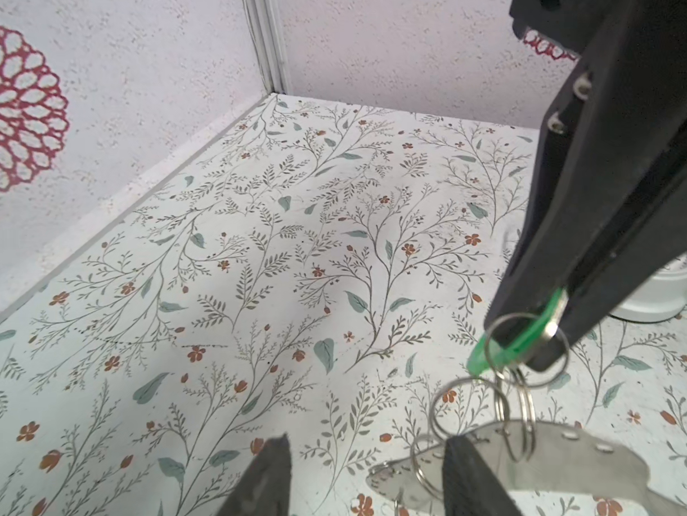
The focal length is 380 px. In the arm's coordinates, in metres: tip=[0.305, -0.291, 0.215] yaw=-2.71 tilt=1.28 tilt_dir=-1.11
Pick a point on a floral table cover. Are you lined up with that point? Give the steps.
Floral table cover: pixel (280, 301)
Where the gripper would land, going straight down: below the picture
Gap right in the picture: about -0.105 m
Gap up in the picture: about 0.217 m
Picture right, in the arm's axes = (cos(yaw), sin(yaw)) = (cos(-2.71), sin(-2.71)) = (-0.908, -0.418)
Picture up, in the arm's axes = (-sin(yaw), cos(yaw)) = (0.418, -0.908)
Move = gap right * picture right + gap up * picture up = -0.105 * (-0.908, -0.418) + 0.217 * (0.418, -0.908) = (0.186, -0.153) m
New position = tip + move = (0.305, -0.291) + (0.186, -0.153) = (0.491, -0.444) m
Length of the move = sqrt(0.186^2 + (-0.153)^2) = 0.241 m
Lined up (within 0.02 m)? 0.241 >= 0.02, so no
